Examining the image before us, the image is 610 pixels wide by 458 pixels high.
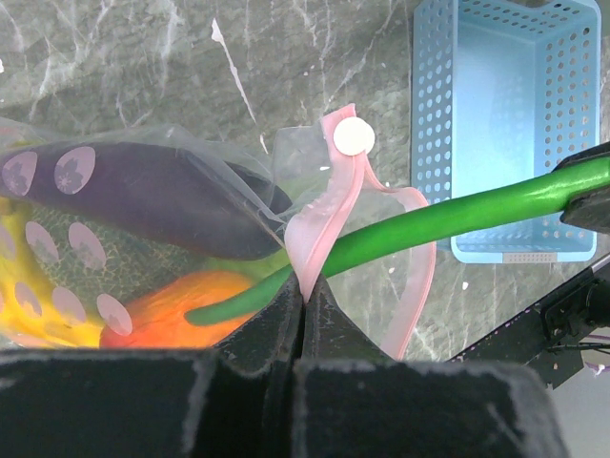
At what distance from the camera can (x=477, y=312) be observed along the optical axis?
0.497 m

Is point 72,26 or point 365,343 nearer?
point 365,343

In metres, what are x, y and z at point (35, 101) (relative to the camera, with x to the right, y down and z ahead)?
(-0.217, -0.103, 0.342)

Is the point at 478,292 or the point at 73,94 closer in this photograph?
the point at 73,94

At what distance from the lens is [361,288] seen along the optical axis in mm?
442

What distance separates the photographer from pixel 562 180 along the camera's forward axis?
0.139 metres

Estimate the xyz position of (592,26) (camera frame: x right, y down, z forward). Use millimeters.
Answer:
(331, -233, 453)

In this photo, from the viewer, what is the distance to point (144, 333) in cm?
21.8

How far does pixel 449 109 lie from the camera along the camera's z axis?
1.273 ft

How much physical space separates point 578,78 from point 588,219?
434mm

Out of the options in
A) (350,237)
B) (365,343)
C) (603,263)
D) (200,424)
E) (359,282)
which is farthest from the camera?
(603,263)

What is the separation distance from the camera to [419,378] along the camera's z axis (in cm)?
3.3

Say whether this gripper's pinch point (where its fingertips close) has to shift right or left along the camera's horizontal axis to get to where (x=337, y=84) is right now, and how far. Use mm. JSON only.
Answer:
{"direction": "right", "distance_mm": 33}

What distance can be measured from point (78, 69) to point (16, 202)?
0.533 ft

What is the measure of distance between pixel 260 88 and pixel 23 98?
0.196 meters

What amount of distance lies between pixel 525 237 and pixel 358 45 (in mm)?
313

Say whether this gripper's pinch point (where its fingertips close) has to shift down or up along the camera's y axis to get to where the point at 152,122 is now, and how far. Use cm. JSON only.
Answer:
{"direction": "up", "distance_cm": 11.2}

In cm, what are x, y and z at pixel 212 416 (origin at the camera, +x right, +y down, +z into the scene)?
(-0.8, 1.6, 3.6)

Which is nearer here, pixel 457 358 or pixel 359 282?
pixel 359 282

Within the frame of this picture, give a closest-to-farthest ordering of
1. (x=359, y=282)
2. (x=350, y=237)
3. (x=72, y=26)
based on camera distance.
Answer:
1. (x=350, y=237)
2. (x=72, y=26)
3. (x=359, y=282)

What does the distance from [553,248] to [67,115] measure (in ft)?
1.709

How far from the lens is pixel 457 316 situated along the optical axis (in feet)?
1.596

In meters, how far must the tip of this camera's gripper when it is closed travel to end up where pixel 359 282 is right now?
0.301

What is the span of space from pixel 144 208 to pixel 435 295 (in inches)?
14.61

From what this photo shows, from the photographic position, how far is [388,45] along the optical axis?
451 mm

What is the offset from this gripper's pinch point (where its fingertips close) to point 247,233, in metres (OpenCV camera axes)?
(-0.028, -0.016, 0.037)

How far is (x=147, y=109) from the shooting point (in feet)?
1.214
